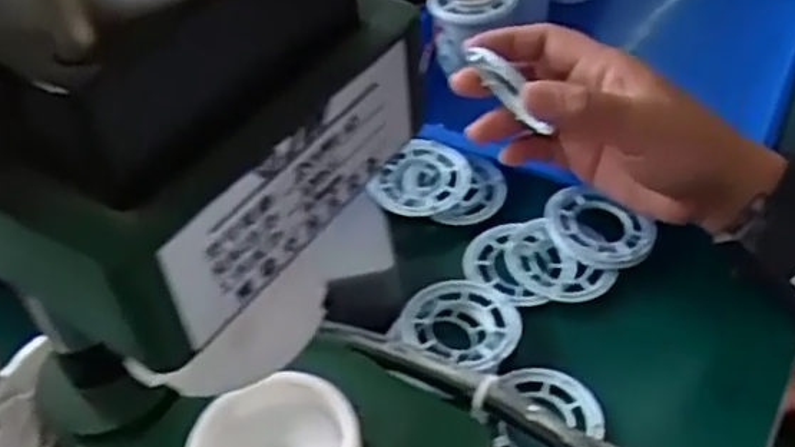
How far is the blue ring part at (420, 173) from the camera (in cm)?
48.3
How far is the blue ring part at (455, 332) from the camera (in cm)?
41.7
